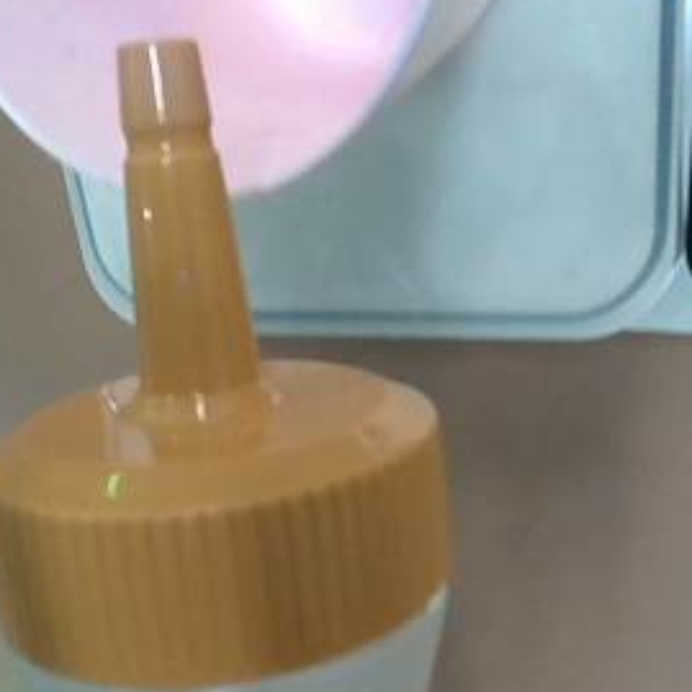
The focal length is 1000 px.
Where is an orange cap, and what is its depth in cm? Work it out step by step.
Location: (219, 515)
Endpoints: (149, 45), (239, 679)
Size in pixels = √((239 − 149)² + (679 − 45)²) = 640 px
Physical size ≈ 6.5 cm
Distance from the camera = focal length × physical size / size in pixels = 1000 × 6.5 / 640 = 10.2 cm
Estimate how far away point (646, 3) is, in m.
0.19
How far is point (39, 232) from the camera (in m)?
0.30
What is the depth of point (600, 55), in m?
0.20
